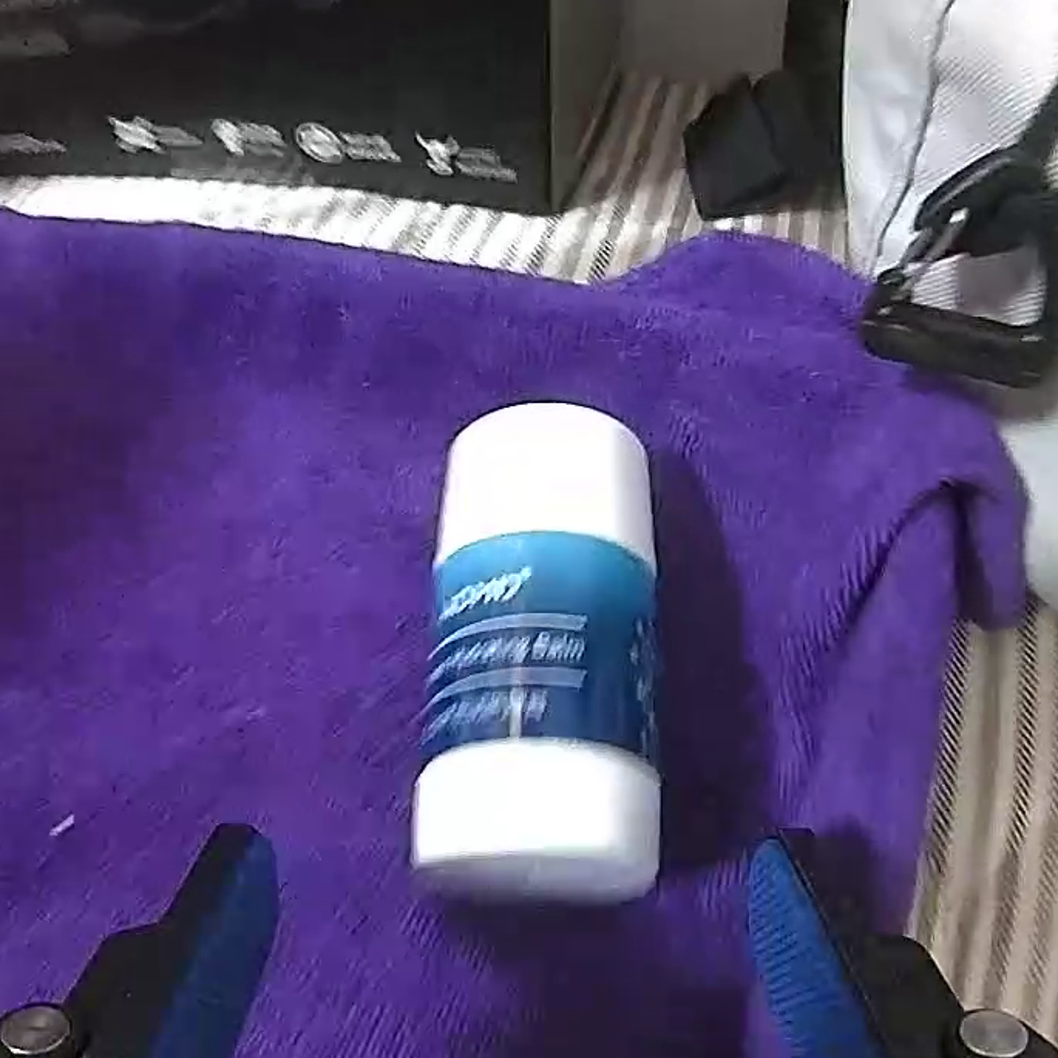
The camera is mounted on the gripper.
### Could you tell me whether the small white jar near <541, 675> would fit into a gap 0.021 m wide? Reply YES or NO.
NO

### Need the small white jar near <541, 675>'s length. In m, please. Use a full sentence.
The object referred to as the small white jar near <541, 675> is roughly 0.078 m long.

### Of the small white jar near <541, 675> and the purple towel near <51, 564>, which sits deeper in the scene? Use a full sentence.
For the small white jar near <541, 675> versus the purple towel near <51, 564>, the deeper object is the purple towel.

